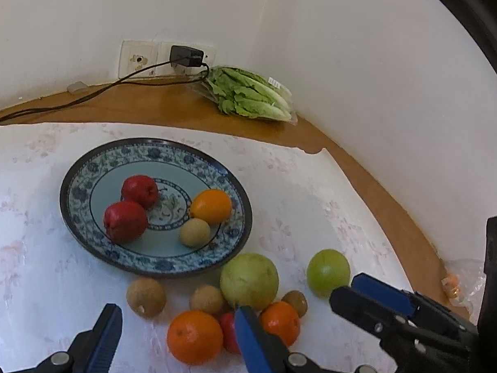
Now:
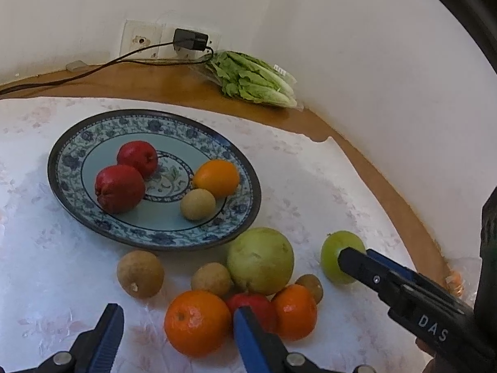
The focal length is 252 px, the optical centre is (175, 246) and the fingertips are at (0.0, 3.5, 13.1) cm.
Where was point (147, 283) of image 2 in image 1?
[152, 306]
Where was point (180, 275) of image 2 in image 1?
[180, 298]
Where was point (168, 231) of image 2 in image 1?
[169, 258]
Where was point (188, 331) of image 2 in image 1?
[186, 344]
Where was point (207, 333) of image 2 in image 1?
[202, 346]
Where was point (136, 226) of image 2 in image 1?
[141, 254]
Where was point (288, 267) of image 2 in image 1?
[271, 290]
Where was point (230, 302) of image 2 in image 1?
[222, 320]
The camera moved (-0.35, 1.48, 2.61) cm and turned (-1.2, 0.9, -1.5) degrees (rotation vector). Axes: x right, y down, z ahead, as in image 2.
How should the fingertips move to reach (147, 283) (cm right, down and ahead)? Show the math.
Match in image 1: (152, 306)
Lens distortion: small
Without the rotation = (152, 306) rotated by (1.2, -0.9, 1.5) degrees = (147, 300)
Shift in y = 300 − 283 = 17 px
Pixels from centre = 300 − 246 = 54 px
Depth = (focal length × move down − pixels from centre × move ahead) / shift = (252 × 1.48 − 54 × 2.61) / 17 = (372.96 − 140.94) / 17 = 232.02 / 17 = 13.6 cm
Right of the camera = (x − centre x) × depth / focal length = (147 − 175) × 13.6 / 252 = -1.5 cm
Down from the camera = (y − centre y) × depth / focal length = (283 − 246) × 13.6 / 252 = 2.0 cm
Offset = (right, down, depth) − fingertips = (-1.5, 2.0, 13.6) − (0.0, 3.5, 13.1) = (-1.5, -1.5, 0.5) cm
Is that point where the fingertips would close? maybe
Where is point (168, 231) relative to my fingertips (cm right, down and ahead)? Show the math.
Match in image 1: (169, 258)
Lens distortion: small
Without the rotation = (169, 258) rotated by (1.2, -0.9, 1.5) degrees = (165, 253)
Shift in y = 253 − 231 = 22 px
Pixels from centre = 253 − 246 = 7 px
Depth = (focal length × move down − pixels from centre × move ahead) / shift = (252 × 1.48 − 7 × 2.61) / 22 = (372.96 − 18.27) / 22 = 354.69 / 22 = 16.1 cm
Right of the camera = (x − centre x) × depth / focal length = (168 − 175) × 16.1 / 252 = -0.4 cm
Down from the camera = (y − centre y) × depth / focal length = (231 − 246) × 16.1 / 252 = -1.0 cm
Offset = (right, down, depth) − fingertips = (-0.4, -1.0, 16.1) − (0.0, 3.5, 13.1) = (-0.4, -4.5, 3.0) cm
Is that point where the fingertips would close? no
